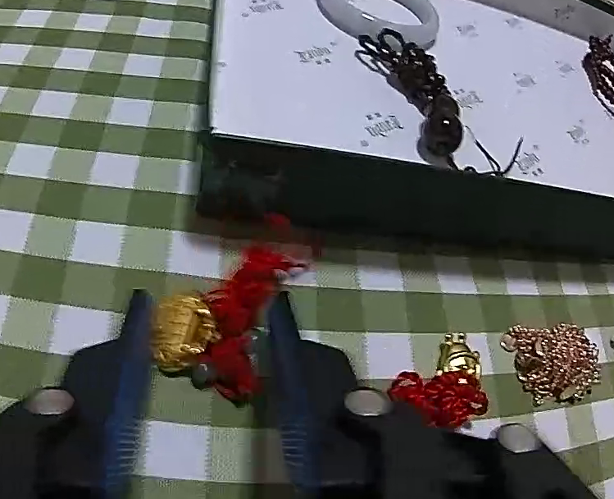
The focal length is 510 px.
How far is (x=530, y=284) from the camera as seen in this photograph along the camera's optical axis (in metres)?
0.175

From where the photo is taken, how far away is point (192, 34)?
0.204 m

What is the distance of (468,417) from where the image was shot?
140mm

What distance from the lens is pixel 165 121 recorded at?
0.561ft

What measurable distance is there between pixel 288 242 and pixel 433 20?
16.6 centimetres

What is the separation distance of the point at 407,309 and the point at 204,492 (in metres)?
0.080

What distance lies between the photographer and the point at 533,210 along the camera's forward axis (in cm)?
15.9

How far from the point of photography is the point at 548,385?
0.488 ft

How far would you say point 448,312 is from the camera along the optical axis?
159 millimetres

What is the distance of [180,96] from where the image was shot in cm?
18.0

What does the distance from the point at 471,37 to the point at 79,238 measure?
241mm

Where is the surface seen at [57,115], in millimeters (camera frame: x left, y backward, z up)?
(88, -160, 47)

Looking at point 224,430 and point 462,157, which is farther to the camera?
point 462,157

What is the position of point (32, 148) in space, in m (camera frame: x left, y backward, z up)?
(0.091, -0.149, 0.033)

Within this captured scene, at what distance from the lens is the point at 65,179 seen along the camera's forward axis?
146 mm

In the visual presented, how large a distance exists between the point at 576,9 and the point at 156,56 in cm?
30.9

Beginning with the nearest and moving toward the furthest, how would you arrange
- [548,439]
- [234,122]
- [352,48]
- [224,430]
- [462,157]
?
[224,430]
[548,439]
[234,122]
[462,157]
[352,48]

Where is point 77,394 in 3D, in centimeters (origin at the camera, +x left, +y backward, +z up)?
(3.9, -8.0, -2.7)

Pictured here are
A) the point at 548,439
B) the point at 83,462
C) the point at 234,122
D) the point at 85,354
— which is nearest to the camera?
the point at 83,462

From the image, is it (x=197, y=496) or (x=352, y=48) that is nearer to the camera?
(x=197, y=496)

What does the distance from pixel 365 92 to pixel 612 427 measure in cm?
16.7

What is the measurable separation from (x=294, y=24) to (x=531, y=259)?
0.495ft

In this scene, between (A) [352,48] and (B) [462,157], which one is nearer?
(B) [462,157]
